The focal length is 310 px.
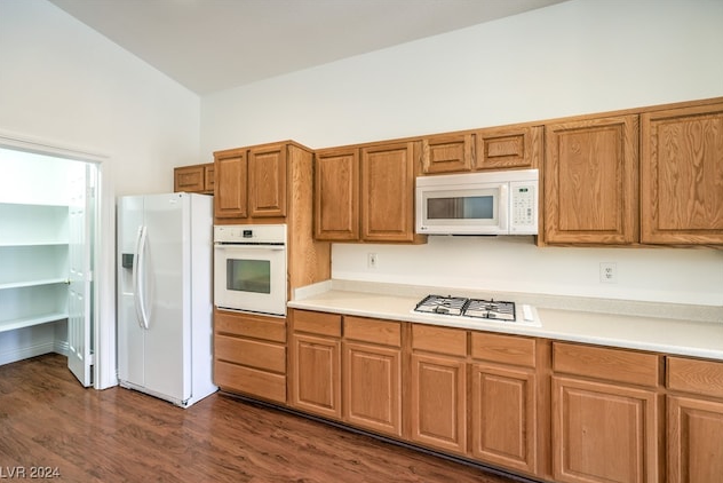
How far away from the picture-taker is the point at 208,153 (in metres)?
3.74

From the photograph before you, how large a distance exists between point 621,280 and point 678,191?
0.62 m

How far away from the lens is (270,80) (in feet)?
10.9

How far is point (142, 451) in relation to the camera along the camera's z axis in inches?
80.8

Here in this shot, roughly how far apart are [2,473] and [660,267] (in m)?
4.14

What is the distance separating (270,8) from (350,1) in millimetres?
628

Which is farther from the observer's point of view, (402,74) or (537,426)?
(402,74)

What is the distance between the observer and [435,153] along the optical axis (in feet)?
7.28

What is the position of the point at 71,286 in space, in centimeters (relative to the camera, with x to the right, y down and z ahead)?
(-305, 48, 329)

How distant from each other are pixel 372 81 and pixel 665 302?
267cm

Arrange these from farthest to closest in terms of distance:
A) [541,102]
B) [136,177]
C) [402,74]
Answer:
[136,177], [402,74], [541,102]

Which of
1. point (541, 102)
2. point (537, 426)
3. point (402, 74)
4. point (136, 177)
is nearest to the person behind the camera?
point (537, 426)

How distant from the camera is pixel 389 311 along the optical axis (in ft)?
6.91

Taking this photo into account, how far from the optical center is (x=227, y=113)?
3.60 metres

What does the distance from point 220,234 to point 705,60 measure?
350 cm

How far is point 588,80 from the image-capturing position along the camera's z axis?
6.88 feet

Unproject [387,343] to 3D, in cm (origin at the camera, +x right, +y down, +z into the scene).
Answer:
(17, 69, 209)

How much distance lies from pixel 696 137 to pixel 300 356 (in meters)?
2.74

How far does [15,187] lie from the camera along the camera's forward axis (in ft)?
11.0

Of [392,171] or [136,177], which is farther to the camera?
[136,177]

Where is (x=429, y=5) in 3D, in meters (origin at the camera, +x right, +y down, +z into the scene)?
(0.49, -1.70, 2.25)

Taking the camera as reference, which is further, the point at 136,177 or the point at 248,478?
the point at 136,177

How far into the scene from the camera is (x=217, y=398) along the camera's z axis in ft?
8.93
